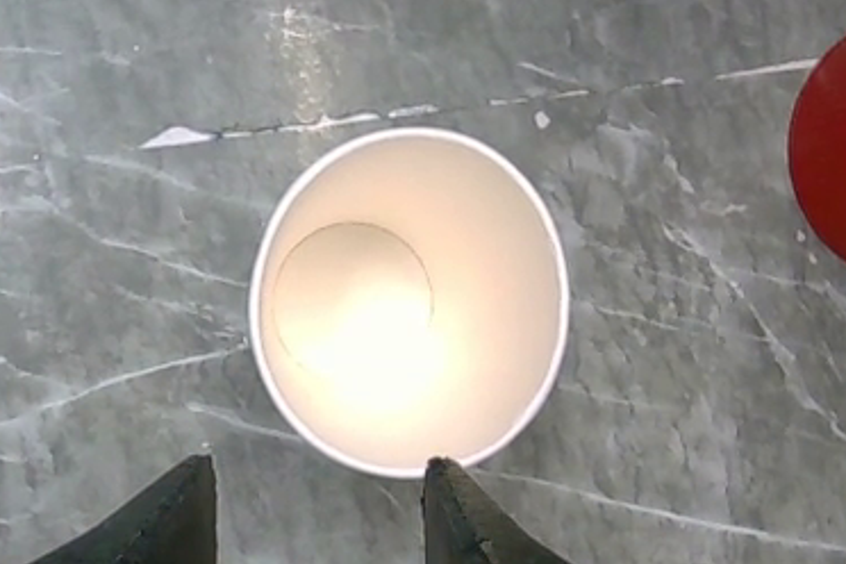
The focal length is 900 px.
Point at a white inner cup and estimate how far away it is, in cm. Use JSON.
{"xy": [408, 299], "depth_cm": 33.9}
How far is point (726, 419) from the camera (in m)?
0.370
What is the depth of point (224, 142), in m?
0.330
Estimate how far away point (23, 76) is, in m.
0.318
